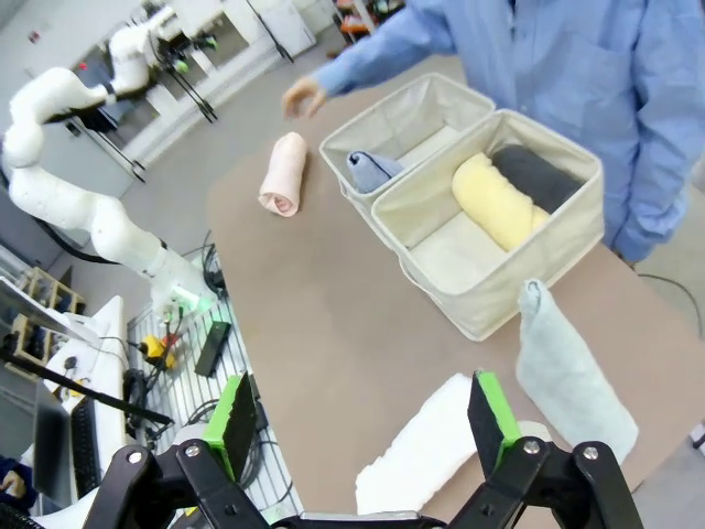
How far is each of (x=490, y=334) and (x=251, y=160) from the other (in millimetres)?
863

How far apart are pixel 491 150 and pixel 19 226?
5.05 metres

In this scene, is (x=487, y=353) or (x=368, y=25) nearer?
(x=487, y=353)

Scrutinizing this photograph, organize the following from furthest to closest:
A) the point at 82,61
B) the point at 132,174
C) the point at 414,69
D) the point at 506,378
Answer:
the point at 132,174 → the point at 82,61 → the point at 414,69 → the point at 506,378

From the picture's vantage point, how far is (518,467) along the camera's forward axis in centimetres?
8.3

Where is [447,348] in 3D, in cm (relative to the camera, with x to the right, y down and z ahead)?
(13.7, 10.8, 56.4)

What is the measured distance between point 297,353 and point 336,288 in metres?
0.14

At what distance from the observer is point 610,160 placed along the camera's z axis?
19.75 inches

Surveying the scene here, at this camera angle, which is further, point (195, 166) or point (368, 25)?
point (195, 166)

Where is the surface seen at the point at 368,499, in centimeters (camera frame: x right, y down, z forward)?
(1.8, 26.9, 42.6)

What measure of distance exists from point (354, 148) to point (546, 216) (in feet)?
1.33

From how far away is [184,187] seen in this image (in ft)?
10.96

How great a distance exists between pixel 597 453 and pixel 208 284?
1.12m

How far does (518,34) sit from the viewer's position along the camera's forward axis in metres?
0.48

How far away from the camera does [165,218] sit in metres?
3.20

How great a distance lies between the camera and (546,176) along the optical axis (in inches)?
21.15

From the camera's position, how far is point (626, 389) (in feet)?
1.36

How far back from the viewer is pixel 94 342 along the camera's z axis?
3.204ft

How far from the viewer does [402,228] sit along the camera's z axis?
640 millimetres

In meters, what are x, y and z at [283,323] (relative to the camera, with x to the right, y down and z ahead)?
(-0.129, 0.091, 0.730)

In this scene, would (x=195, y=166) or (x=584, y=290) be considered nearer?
(x=584, y=290)

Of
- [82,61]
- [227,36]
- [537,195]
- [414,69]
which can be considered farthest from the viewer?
[227,36]

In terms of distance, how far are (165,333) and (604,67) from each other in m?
1.18
